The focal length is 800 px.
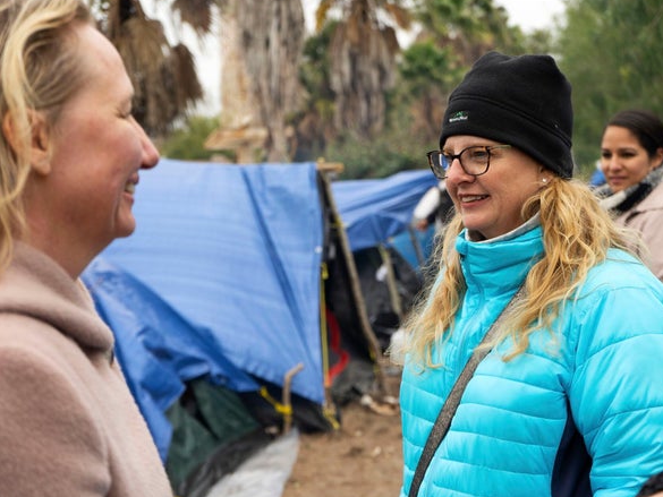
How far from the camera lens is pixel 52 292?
107cm

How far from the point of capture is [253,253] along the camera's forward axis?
261 inches

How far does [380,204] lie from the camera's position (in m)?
9.49

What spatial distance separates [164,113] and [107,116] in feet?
36.8

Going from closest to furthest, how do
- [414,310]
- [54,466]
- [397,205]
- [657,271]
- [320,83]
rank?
[54,466] < [414,310] < [657,271] < [397,205] < [320,83]

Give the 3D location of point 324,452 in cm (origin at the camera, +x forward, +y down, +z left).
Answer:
(650, 165, 5)

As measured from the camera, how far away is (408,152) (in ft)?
82.2

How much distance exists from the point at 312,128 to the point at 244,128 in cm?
1611

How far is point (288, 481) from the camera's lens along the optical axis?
19.4 ft

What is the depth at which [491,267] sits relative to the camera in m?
1.87

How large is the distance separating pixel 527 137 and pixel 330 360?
6275mm

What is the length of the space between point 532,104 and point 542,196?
8.7 inches

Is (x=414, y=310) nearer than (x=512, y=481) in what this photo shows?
No

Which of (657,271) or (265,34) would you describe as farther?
(265,34)

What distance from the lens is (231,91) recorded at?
14239 mm

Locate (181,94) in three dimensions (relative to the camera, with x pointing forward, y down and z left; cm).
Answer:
(1185, -227, 220)

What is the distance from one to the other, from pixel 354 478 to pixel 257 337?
50.2 inches

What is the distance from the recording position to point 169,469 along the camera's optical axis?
5.32 metres

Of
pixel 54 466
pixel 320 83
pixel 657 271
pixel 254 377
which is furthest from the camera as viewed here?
pixel 320 83

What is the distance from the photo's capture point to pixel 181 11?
510 inches

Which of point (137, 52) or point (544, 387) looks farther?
point (137, 52)

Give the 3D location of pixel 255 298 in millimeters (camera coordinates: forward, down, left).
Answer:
(6382, 396, 602)

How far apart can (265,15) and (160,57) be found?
10.1 ft
